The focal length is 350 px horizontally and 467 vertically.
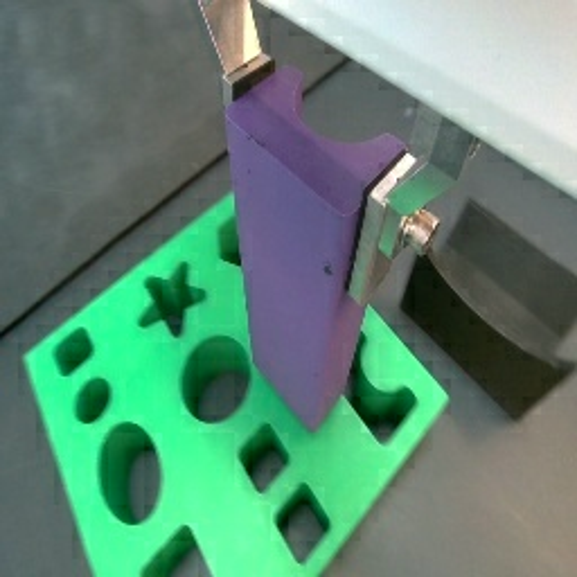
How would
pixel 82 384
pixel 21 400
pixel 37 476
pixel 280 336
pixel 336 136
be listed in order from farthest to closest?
pixel 336 136 > pixel 21 400 > pixel 37 476 > pixel 82 384 > pixel 280 336

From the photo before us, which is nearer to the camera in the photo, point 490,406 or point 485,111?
point 485,111

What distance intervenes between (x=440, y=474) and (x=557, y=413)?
110 millimetres

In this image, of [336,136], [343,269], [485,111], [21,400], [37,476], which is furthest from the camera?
[336,136]

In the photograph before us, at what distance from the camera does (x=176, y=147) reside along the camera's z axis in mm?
406

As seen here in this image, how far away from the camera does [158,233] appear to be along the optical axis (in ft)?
1.287

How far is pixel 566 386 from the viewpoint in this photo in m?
0.299

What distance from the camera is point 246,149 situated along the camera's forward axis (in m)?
0.129

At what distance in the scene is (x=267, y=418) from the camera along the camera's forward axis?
0.249 metres

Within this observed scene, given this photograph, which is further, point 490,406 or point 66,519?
point 490,406

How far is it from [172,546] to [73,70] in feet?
1.067

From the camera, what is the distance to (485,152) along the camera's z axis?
1.387ft

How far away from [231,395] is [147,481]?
8.2 centimetres

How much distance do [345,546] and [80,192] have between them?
0.348m

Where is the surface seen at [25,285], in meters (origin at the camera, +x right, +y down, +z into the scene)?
(-0.253, -0.004, 0.345)

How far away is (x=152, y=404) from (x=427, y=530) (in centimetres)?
21.4

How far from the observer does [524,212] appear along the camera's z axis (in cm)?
38.0

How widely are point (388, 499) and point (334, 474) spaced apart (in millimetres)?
67

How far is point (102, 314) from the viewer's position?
292mm

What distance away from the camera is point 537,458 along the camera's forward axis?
0.276m

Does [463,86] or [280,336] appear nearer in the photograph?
[463,86]

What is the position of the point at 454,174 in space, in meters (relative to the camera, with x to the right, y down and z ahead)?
(0.046, -0.023, 0.094)

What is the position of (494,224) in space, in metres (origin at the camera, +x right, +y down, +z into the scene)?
(0.204, -0.048, 0.335)
